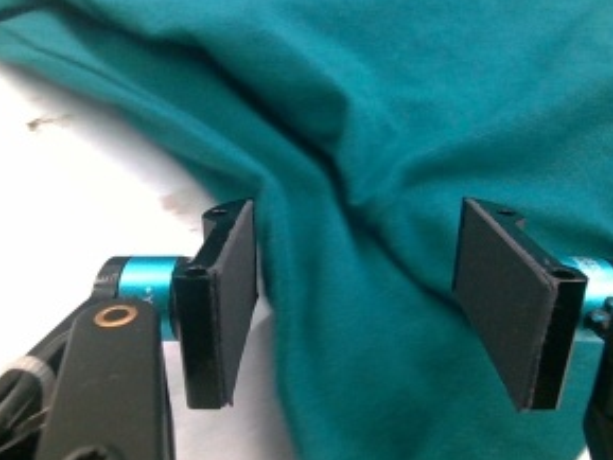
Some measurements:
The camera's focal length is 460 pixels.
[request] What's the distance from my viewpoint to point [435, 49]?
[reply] 15.4 centimetres
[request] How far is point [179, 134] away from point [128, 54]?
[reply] 3.2 centimetres
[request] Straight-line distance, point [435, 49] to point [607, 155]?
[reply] 6.3 centimetres
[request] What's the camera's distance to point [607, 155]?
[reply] 13.6 centimetres
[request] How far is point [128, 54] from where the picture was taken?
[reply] 12.9 centimetres
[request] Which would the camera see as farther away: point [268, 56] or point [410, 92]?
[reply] Point [410, 92]
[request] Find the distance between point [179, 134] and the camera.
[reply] 11.8 centimetres
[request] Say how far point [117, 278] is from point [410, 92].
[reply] 10.6 centimetres
